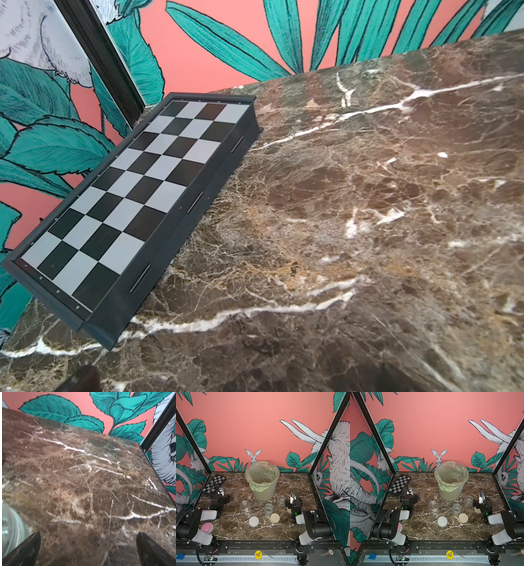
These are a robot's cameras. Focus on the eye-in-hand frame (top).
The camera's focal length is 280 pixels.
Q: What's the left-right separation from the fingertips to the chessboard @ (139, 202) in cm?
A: 8.1 to the left
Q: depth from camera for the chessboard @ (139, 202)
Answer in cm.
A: 24.0
